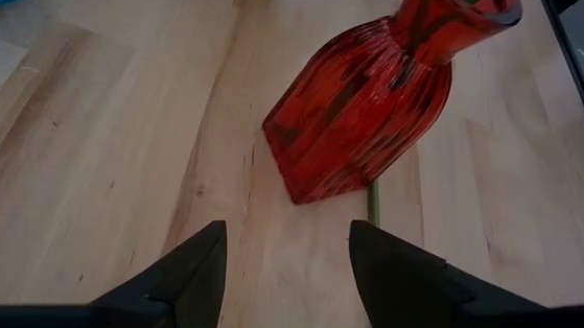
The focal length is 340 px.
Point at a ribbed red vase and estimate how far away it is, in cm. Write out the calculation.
Position in the image: (367, 102)
Edges: (341, 33), (432, 124)
Span in the image = √((432 - 341)² + (124 - 33)²) = 129 px
True span ≈ 5.0 cm
Distance = focal length · true span / span in the image = 340 · 5.0 / 129 = 13.2 cm
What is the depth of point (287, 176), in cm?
17.2
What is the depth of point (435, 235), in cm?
19.3
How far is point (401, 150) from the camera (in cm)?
15.0
